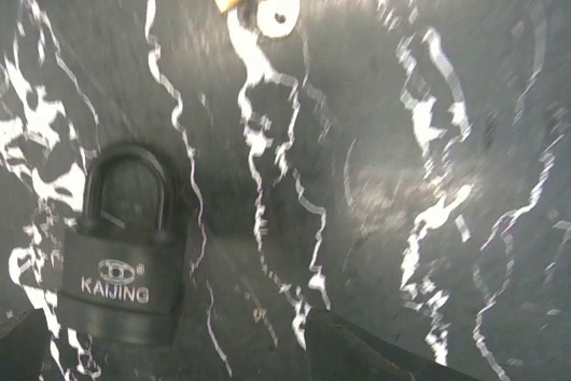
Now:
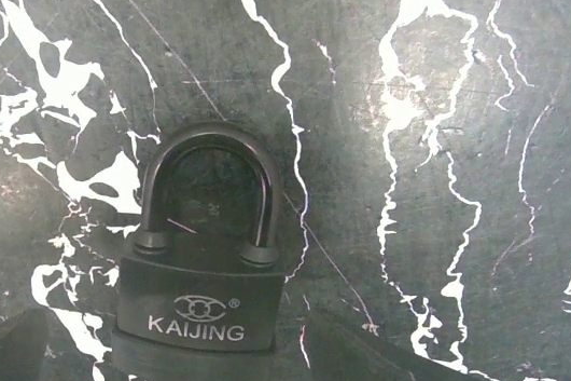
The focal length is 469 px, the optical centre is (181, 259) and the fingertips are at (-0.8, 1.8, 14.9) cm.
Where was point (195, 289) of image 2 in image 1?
[113, 255]
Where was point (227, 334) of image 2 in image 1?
[136, 294]
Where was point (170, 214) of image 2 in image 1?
[106, 209]
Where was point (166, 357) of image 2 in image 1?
[93, 315]
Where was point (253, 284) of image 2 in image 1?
[155, 255]
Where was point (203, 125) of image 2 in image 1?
[124, 144]
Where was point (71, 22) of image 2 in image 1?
[46, 76]
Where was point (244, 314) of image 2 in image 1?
[148, 278]
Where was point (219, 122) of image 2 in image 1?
[135, 144]
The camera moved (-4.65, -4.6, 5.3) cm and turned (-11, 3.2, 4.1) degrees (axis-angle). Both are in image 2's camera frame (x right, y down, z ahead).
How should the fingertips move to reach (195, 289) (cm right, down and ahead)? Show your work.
Match in image 1: (113, 255)
Lens distortion: small
With the camera's turn undone = (113, 255) rotated by (11, -3.2, -4.1) degrees = (81, 169)
Parallax in y = 169 - 289 = -120 px
Pixels from centre = 169 - 259 = -90 px
Depth = (focal length * move down - pixels from centre * move ahead) / parallax = (469 * (-4.6) - (-90) * 5.3) / (-120) = (-2157.4 - (-477)) / (-120) = -1680.4 / (-120) = 14.0 cm
Right of the camera = (x - centre x) * depth / focal length = (195 - 181) * 14.0 / 469 = 0.4 cm
Down from the camera = (y - centre y) * depth / focal length = (289 - 259) * 14.0 / 469 = 0.9 cm
From the fingertips = (right, down, depth) - fingertips = (0.4, 0.9, 14.0) - (-0.8, 1.8, 14.9) = (1.2, -0.9, -0.9) cm
Between the fingers? maybe
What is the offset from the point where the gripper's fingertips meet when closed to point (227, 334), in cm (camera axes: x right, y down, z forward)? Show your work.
Match in image 1: (136, 294)
Lens distortion: small
With the camera's turn undone = (136, 294) rotated by (11, -3.2, -4.1) degrees = (109, 208)
Parallax in y = 208 - 334 = -126 px
Pixels from centre = 208 - 259 = -51 px
Depth = (focal length * move down - pixels from centre * move ahead) / parallax = (469 * (-4.6) - (-51) * 5.3) / (-126) = (-2157.4 - (-270.3)) / (-126) = -1887.1 / (-126) = 15.0 cm
Right of the camera = (x - centre x) * depth / focal length = (227 - 181) * 15.0 / 469 = 1.5 cm
Down from the camera = (y - centre y) * depth / focal length = (334 - 259) * 15.0 / 469 = 2.4 cm
From the fingertips = (right, down, depth) - fingertips = (1.5, 2.4, 15.0) - (-0.8, 1.8, 14.9) = (2.3, 0.6, 0.1) cm
Between the fingers? maybe
